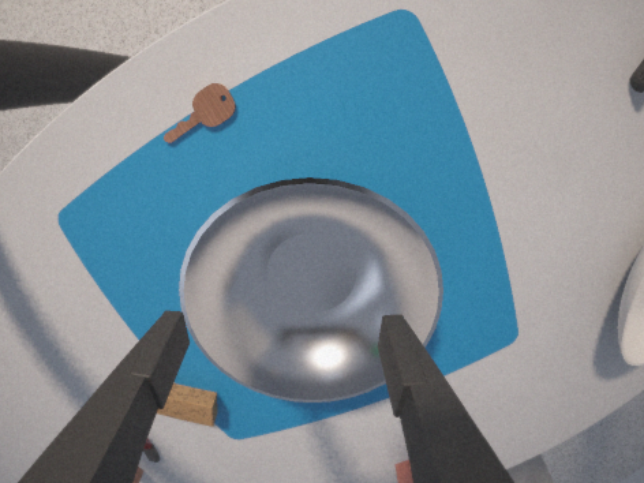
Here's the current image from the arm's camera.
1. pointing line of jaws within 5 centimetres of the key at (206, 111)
No.
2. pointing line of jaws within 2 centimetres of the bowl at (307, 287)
No.
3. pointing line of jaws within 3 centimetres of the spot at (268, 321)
No.
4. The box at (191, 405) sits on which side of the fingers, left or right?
Left.
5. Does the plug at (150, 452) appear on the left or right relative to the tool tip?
Left.
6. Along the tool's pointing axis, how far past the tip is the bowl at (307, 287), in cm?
10.2 centimetres.
